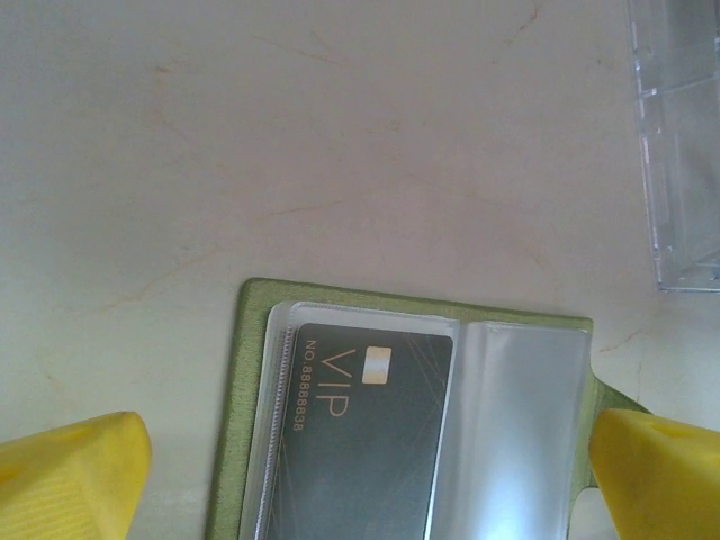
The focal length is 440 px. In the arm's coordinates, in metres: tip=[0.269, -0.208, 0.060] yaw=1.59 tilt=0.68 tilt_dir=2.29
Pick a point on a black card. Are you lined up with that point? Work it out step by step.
Black card: at (366, 439)
Where the gripper would land if lowered straight down: (298, 389)
Offset right in the image ≈ 0.021 m
Offset up in the image ≈ -0.018 m
Image right, in the arm's axes = (cos(yaw), sin(yaw)) = (cos(1.59), sin(1.59)) = (-0.019, 1.000)
Image up, in the arm's axes = (-sin(yaw), cos(yaw)) = (-1.000, -0.019)
Move = offset right × image right + offset up × image up = 0.021 × (-0.019, 1.000) + (-0.018) × (-1.000, -0.019) = (0.018, 0.021) m
Target = tip + move = (0.269, -0.208) + (0.018, 0.021) = (0.287, -0.187) m
Length of the move = √(0.018² + 0.021²) = 0.028 m
Lined up (within 0.02 m)? 0.028 ≥ 0.02, so no
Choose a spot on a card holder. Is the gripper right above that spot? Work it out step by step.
Card holder: at (512, 439)
Where the gripper would land if lowered straight down: (298, 389)
Offset right in the image ≈ 0.089 m
Offset up in the image ≈ -0.035 m
Image right, in the arm's axes = (cos(yaw), sin(yaw)) = (cos(1.59), sin(1.59)) = (-0.019, 1.000)
Image up, in the arm's axes = (-sin(yaw), cos(yaw)) = (-1.000, -0.019)
Move = offset right × image right + offset up × image up = 0.089 × (-0.019, 1.000) + (-0.035) × (-1.000, -0.019) = (0.033, 0.090) m
Target = tip + move = (0.269, -0.208) + (0.033, 0.090) = (0.302, -0.118) m
Length of the move = √(0.033² + 0.090²) = 0.096 m
Lined up (within 0.02 m)? 0.096 ≥ 0.02, so no
